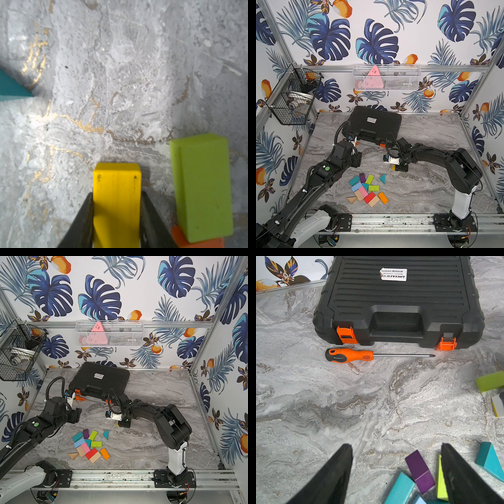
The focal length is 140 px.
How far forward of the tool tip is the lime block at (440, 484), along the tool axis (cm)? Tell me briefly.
7.1 cm more.
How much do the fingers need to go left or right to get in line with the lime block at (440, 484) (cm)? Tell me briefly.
7.6 cm to the right to line up with the lime block at (440, 484).
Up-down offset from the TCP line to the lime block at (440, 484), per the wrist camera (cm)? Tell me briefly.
18.0 cm down in the tool frame.
